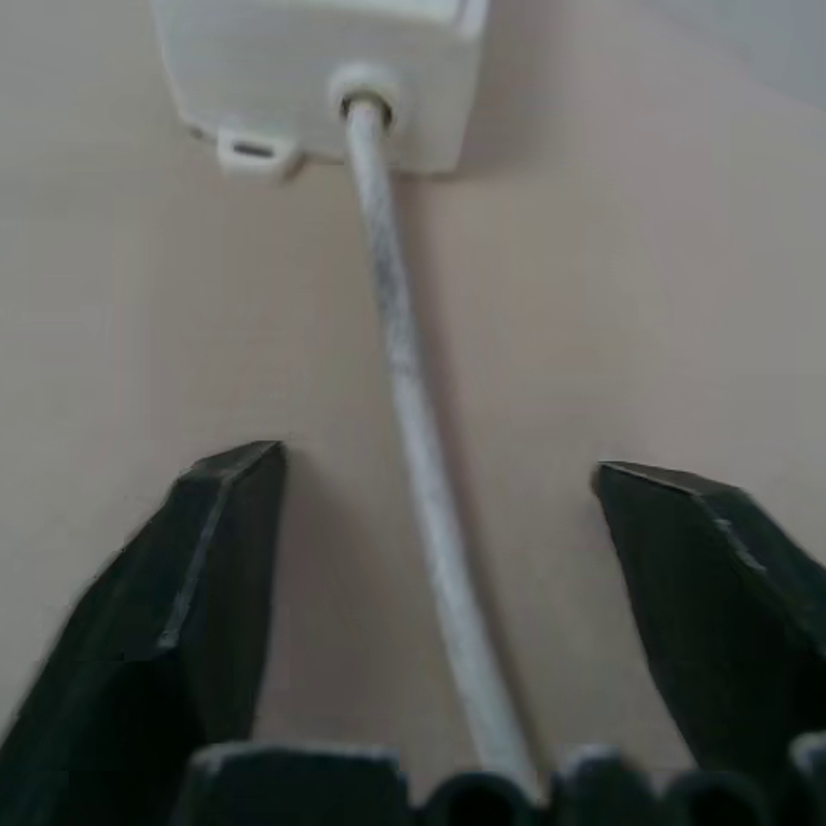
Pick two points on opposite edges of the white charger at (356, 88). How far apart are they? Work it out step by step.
True span ≈ 5.7 cm
Edges: (172, 88), (475, 88)
Span in the image = 475 - 172 = 303 px
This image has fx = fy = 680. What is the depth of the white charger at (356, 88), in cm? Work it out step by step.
Depth = focal length × true span / span in the image = 680 × 5.7 / 303 = 12.8 cm
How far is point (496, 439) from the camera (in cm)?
11.8
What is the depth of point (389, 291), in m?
0.120
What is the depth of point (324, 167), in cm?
14.0
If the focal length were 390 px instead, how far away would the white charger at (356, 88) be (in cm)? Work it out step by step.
Depth = focal length × true span / span in the image = 390 × 5.7 / 303 = 7.3 cm
